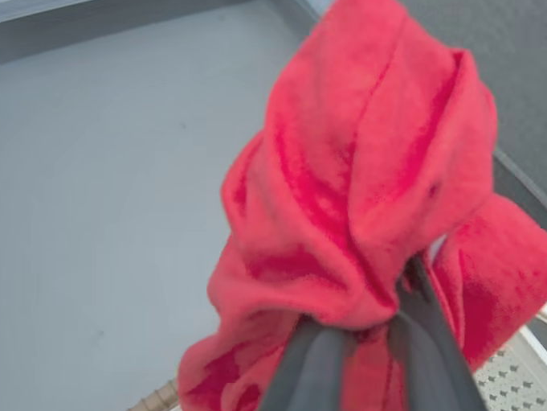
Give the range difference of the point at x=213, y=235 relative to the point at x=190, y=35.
-17.1 cm
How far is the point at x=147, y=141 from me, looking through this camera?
51.3 cm
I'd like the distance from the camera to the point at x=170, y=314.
39.7 cm
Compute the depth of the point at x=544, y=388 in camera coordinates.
21.1 cm
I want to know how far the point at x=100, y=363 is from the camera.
37.6 cm
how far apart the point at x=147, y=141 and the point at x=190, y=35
19.4 cm
